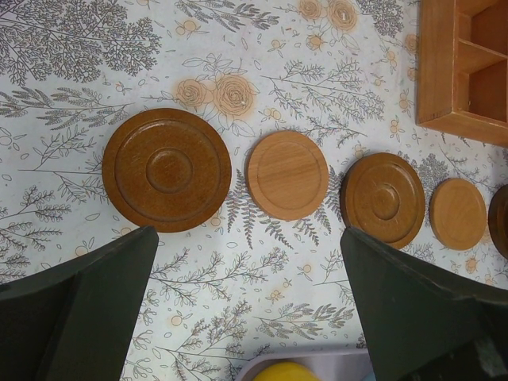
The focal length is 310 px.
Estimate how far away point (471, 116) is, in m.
0.338
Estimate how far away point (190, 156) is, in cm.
27.6
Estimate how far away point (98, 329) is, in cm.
9.5
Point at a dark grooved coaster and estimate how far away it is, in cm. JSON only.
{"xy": [165, 168], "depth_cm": 26.9}
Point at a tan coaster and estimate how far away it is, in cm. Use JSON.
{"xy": [286, 175], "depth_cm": 30.7}
